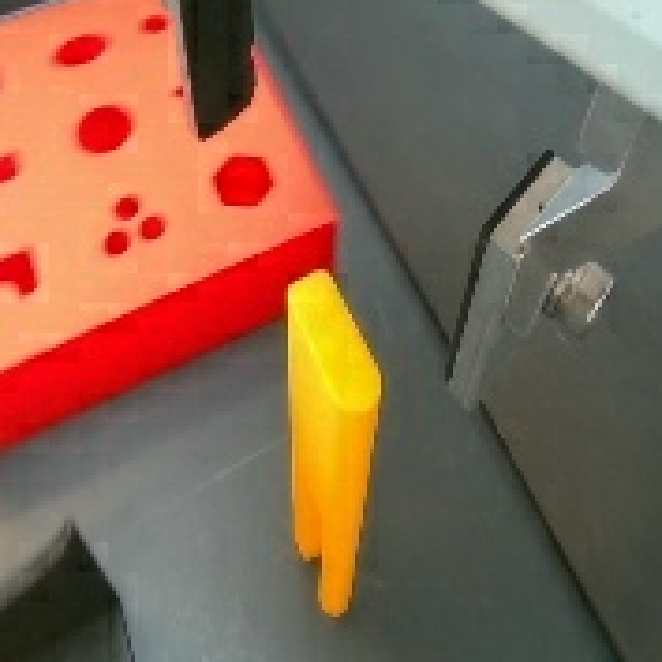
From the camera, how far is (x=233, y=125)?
14.27 inches

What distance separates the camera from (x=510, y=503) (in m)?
0.313

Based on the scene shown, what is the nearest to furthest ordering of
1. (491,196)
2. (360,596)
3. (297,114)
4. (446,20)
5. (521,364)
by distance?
(360,596) → (521,364) → (491,196) → (446,20) → (297,114)

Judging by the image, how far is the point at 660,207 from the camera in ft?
0.296

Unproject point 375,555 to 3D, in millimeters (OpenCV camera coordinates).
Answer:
(23, 86, 297)

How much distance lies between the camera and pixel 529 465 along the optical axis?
0.309 meters

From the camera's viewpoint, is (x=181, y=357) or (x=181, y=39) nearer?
(x=181, y=39)

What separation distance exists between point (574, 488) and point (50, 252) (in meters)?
0.290

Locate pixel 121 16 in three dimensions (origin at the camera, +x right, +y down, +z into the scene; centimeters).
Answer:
(-15.0, -16.9, 41.0)

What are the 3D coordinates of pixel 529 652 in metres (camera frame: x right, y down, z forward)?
(0.094, 0.115, 0.280)

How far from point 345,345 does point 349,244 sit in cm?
22.4

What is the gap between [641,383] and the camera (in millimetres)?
278

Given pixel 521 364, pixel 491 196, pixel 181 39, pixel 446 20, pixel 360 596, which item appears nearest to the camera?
pixel 181 39

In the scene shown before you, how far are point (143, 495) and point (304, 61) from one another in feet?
0.916

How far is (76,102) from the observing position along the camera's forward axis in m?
0.367

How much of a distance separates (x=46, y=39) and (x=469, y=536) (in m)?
0.368

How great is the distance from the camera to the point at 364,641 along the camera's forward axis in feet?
0.914

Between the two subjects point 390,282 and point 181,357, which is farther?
point 390,282

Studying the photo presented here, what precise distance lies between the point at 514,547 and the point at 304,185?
0.188m

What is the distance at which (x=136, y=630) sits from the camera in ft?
0.905

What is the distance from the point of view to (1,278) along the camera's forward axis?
0.313 meters

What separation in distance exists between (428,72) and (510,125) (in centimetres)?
6.8

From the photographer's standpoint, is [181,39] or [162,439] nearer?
[181,39]
